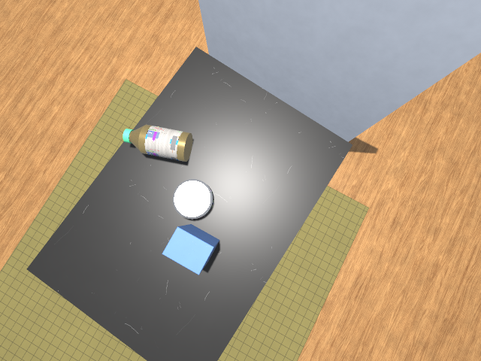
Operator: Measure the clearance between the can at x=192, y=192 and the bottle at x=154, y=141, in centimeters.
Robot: 4
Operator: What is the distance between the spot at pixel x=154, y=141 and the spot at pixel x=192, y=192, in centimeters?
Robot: 13
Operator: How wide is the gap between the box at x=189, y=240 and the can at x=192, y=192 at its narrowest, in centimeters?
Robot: 1
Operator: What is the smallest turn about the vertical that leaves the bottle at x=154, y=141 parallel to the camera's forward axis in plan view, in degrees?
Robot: 80
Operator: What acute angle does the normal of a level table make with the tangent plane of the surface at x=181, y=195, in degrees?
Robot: 90
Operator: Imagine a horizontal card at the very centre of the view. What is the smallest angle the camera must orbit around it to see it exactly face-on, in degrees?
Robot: 8
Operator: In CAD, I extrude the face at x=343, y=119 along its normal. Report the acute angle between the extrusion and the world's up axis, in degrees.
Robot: 90
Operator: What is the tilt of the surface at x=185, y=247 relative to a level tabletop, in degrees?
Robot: 0
